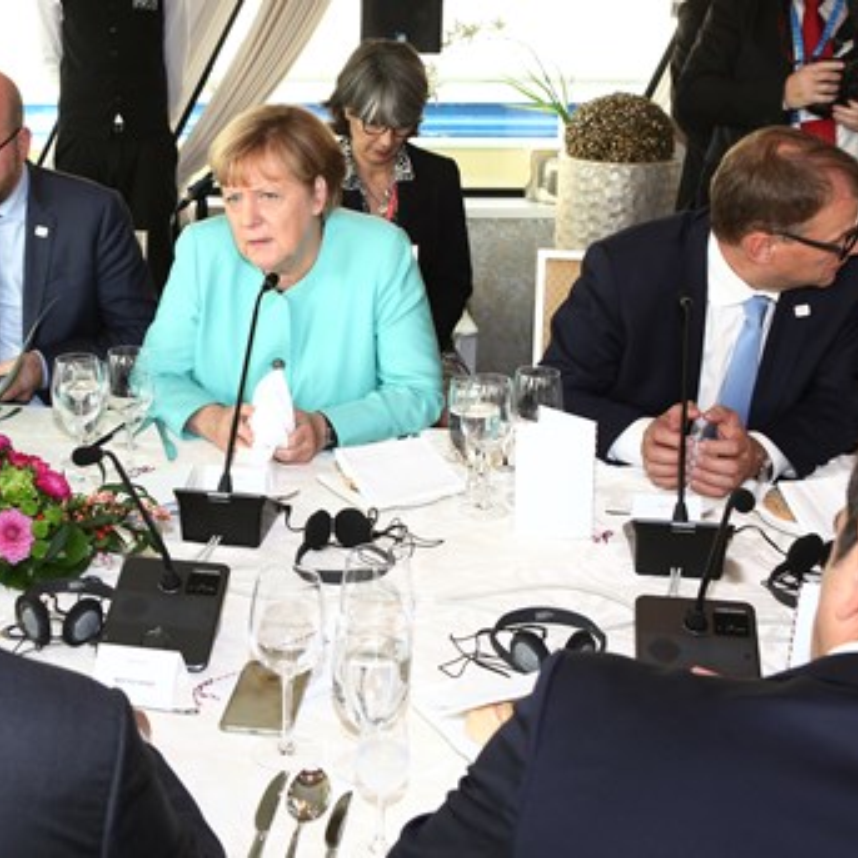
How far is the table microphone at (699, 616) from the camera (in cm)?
216.0
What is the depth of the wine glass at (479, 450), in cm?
274.4
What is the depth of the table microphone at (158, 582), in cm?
225.8
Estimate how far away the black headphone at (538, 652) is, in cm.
222.3
